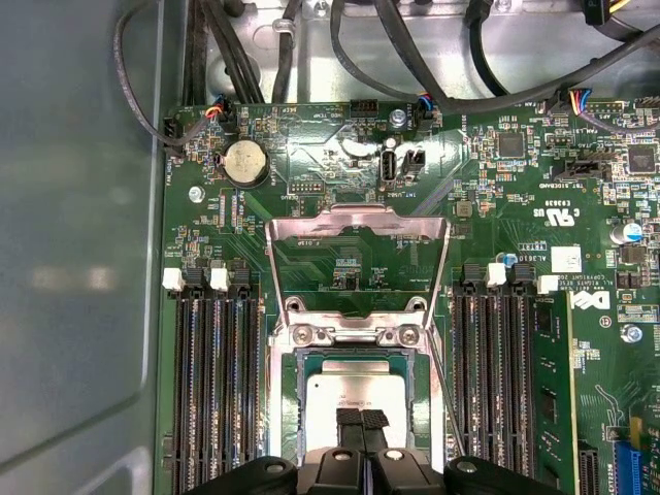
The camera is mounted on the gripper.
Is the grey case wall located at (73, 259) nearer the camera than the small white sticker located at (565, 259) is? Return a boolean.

True

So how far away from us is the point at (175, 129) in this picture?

18.5 centimeters.

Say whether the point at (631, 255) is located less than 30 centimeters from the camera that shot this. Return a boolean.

True

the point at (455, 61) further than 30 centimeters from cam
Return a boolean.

False

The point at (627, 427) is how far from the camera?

17.4 centimeters.

